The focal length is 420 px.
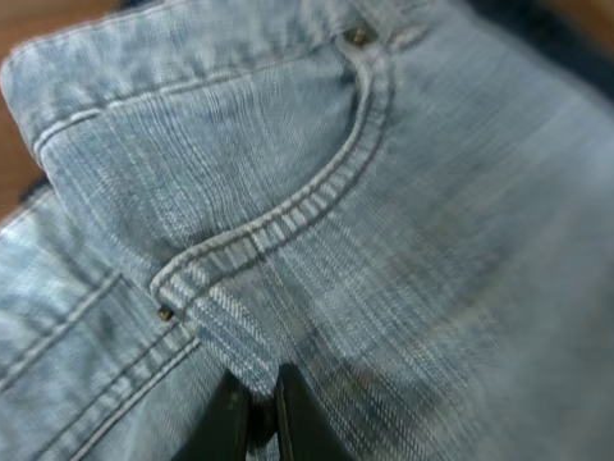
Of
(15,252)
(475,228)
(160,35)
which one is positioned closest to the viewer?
(15,252)

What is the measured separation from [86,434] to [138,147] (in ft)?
0.284

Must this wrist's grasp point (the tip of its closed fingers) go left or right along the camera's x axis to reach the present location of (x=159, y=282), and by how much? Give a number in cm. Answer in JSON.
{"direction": "left", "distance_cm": 3.6}

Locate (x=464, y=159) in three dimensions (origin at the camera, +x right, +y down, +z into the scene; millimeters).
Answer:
(67, -30, 184)

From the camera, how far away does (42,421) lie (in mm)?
108

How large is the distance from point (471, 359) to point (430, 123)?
9.8 cm

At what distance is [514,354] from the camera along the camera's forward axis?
6.06 inches

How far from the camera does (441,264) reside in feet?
0.523

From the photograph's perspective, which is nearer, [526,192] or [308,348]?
[308,348]

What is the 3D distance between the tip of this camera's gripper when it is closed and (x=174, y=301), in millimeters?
44

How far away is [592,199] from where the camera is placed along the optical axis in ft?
0.617

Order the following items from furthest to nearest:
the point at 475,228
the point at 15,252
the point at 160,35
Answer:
the point at 475,228
the point at 160,35
the point at 15,252

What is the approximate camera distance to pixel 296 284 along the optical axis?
13.9 centimetres

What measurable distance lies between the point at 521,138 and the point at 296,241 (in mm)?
119

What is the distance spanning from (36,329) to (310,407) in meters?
0.091

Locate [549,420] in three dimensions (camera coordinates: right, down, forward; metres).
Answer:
(0.082, 0.065, 0.149)

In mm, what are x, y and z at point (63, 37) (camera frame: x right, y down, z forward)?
(-80, -63, 128)

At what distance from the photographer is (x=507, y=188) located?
18.3 cm

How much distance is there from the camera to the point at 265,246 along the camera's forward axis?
0.466 feet

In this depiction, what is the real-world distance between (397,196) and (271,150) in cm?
5.3

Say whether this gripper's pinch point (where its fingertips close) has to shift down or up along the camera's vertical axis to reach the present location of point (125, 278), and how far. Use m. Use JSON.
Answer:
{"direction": "up", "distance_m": 0.019}

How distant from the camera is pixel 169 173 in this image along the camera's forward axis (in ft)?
0.438

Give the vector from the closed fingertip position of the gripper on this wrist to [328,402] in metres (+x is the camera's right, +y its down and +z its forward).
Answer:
(0.015, 0.017, 0.029)

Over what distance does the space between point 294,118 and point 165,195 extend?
0.196 feet

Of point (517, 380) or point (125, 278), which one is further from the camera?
point (517, 380)

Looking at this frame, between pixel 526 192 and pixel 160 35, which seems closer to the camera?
pixel 160 35

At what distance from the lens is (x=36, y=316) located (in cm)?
11.5
